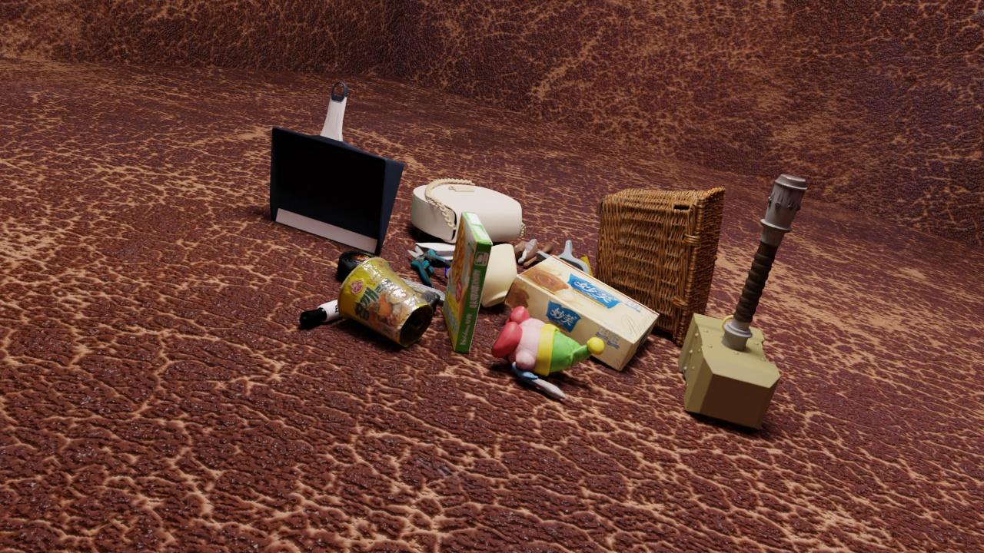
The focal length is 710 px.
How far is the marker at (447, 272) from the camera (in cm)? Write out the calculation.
Edge pixels: (443, 273), (517, 272)
Real size parallel to the image plane ≈ 13.2 cm
Size in the image = √((517 - 443)² + (273 - 272)²) = 74 px
Distance = focal length × real size / size in the image = 710 × 13.2 / 74 = 126.6 cm
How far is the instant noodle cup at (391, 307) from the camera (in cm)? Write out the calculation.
Edge pixels: (349, 272), (418, 339)
Real size parallel to the image plane ≈ 13.3 cm
Size in the image = √((418 - 349)² + (339 - 272)²) = 96 px
Distance = focal length × real size / size in the image = 710 × 13.3 / 96 = 98.4 cm
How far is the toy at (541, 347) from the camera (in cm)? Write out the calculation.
Edge pixels: (514, 307), (601, 354)
Real size parallel to the image plane ≈ 13.4 cm
Size in the image = √((601 - 514)² + (354 - 307)²) = 99 px
Distance = focal length × real size / size in the image = 710 × 13.4 / 99 = 96.1 cm
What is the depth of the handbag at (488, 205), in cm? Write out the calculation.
Edge pixels: (410, 211), (522, 210)
Real size parallel to the image plane ≈ 22.5 cm
Size in the image = √((522 - 410)² + (211 - 210)²) = 112 px
Distance = focal length × real size / size in the image = 710 × 22.5 / 112 = 142.6 cm
